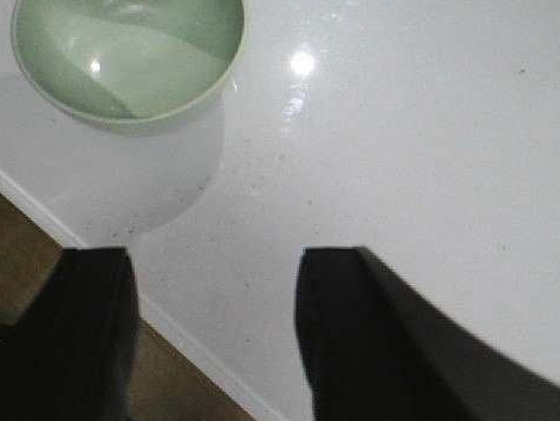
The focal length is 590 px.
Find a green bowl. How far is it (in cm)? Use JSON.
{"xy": [128, 19], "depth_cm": 39.6}
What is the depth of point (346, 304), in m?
0.093
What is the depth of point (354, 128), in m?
0.369
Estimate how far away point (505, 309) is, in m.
0.322
